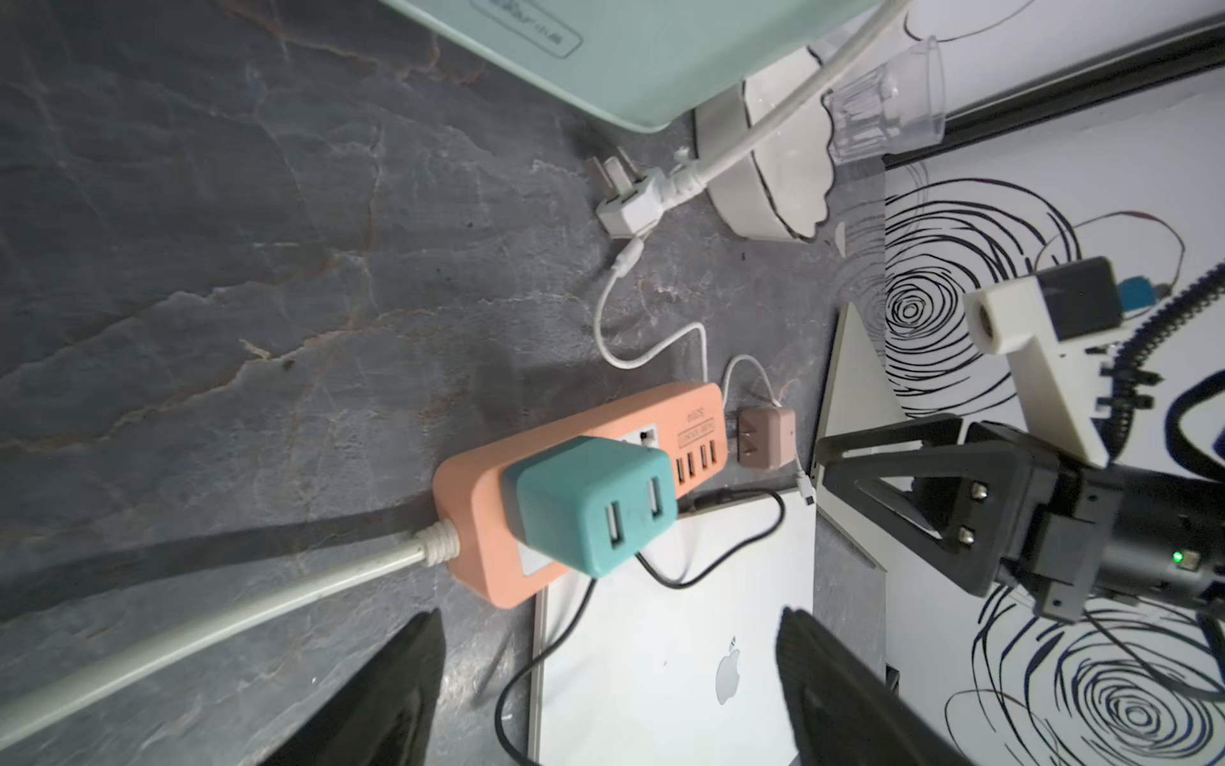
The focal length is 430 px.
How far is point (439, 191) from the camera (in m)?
0.165
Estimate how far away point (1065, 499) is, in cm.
18.7
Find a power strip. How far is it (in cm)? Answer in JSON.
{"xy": [670, 419], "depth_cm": 21.5}
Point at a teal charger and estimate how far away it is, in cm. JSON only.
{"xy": [589, 496], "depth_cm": 11.9}
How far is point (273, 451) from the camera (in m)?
0.129
